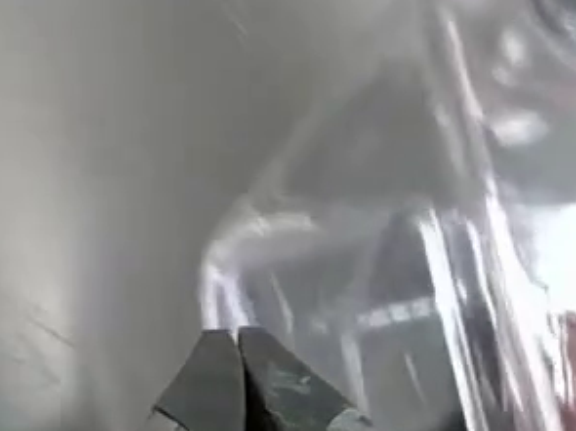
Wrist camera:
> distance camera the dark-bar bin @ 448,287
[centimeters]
22.1 cm
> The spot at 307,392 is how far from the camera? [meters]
0.081 m
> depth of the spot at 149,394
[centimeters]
15.9 cm
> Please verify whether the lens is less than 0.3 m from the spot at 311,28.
yes
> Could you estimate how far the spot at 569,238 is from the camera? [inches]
10.2 in
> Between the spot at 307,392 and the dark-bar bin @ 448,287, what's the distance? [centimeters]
14.9 cm
